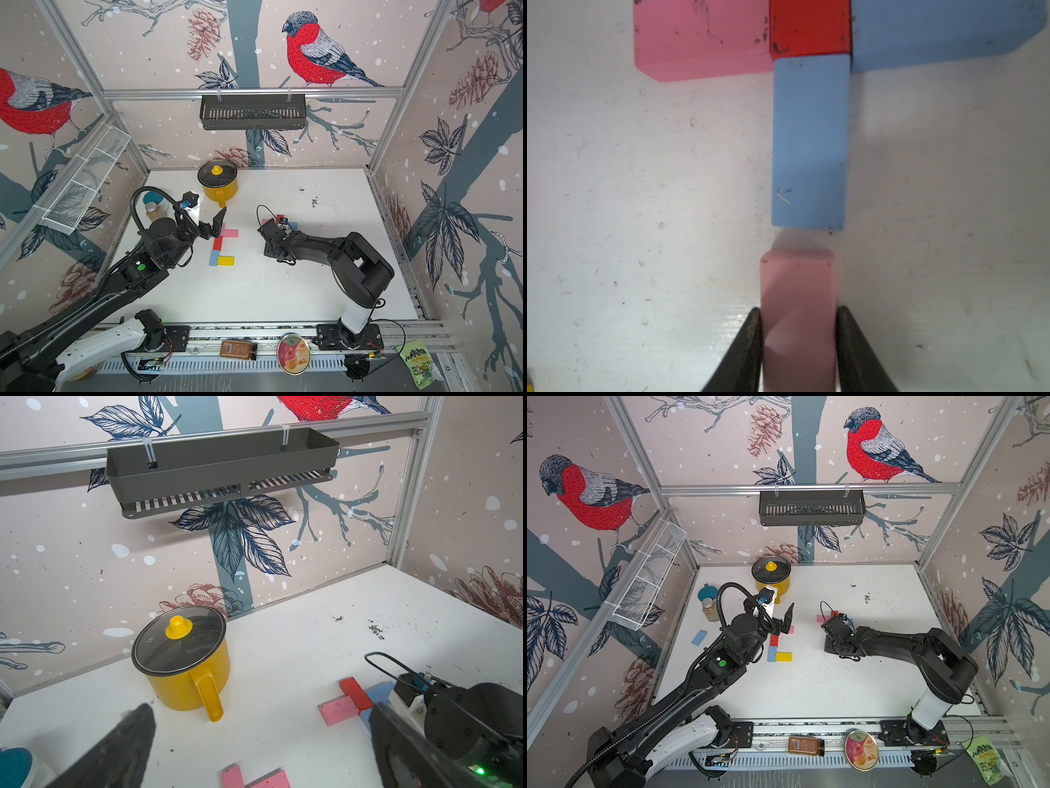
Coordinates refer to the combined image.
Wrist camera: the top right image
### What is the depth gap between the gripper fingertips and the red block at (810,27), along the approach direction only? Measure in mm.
36 mm

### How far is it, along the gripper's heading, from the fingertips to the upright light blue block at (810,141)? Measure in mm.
20 mm

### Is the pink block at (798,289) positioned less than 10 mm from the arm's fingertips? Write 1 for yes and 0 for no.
0

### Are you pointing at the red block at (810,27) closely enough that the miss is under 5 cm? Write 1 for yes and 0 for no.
0

